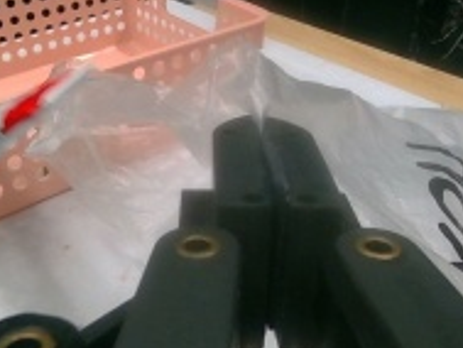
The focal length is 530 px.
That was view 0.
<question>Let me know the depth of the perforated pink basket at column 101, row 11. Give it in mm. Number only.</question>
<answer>520</answer>
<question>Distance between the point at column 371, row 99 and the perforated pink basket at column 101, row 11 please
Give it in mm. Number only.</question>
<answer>275</answer>
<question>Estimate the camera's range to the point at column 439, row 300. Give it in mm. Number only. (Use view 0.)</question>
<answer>62</answer>
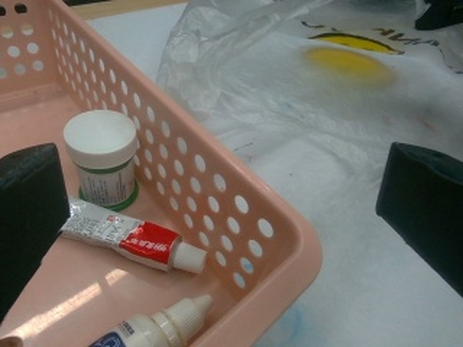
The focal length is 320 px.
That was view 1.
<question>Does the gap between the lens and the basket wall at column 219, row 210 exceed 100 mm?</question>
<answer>yes</answer>
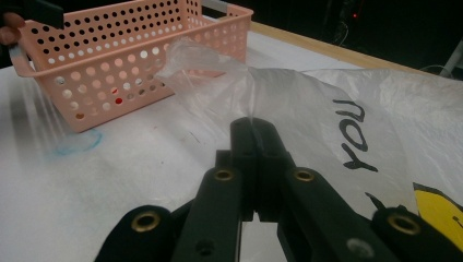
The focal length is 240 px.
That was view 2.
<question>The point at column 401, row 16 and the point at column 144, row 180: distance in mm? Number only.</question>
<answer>1928</answer>
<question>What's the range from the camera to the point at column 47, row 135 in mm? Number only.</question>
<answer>277</answer>
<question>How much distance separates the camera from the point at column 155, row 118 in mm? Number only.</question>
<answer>296</answer>
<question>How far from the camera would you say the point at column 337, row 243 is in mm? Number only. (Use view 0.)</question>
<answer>73</answer>
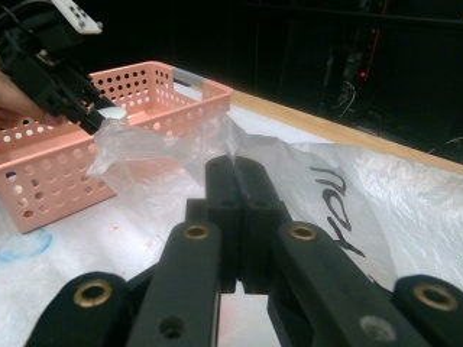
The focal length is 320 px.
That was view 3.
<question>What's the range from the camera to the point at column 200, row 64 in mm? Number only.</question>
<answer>1362</answer>
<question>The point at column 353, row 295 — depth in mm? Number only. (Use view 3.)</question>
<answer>55</answer>
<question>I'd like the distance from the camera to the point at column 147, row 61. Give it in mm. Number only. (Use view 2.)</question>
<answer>281</answer>
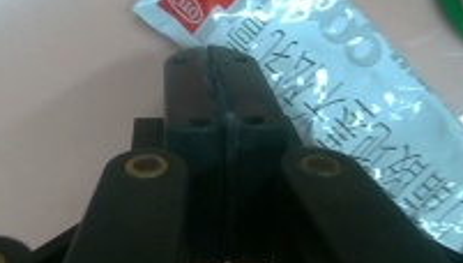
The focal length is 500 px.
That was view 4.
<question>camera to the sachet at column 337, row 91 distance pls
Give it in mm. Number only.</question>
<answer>109</answer>
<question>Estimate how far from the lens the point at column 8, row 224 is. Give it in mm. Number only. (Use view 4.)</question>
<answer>107</answer>
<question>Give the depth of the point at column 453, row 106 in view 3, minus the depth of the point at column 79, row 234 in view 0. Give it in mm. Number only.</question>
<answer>1267</answer>
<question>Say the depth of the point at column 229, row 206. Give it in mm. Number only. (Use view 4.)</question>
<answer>72</answer>
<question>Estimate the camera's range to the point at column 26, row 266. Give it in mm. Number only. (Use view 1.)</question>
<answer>63</answer>
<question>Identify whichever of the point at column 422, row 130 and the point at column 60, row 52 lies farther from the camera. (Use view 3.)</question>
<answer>point at column 422, row 130</answer>
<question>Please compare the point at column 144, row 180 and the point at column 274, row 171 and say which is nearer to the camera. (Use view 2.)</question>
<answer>point at column 274, row 171</answer>
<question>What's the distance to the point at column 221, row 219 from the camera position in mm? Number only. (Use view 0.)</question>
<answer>81</answer>
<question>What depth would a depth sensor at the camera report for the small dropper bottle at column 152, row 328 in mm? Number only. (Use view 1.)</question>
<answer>136</answer>
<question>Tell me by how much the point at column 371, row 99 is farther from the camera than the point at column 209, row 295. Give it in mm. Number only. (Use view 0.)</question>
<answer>395</answer>
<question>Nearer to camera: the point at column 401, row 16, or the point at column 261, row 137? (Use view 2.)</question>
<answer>point at column 261, row 137</answer>
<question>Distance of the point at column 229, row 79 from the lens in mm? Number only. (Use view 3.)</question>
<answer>1509</answer>
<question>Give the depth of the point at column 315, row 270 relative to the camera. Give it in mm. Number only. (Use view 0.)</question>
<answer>81</answer>
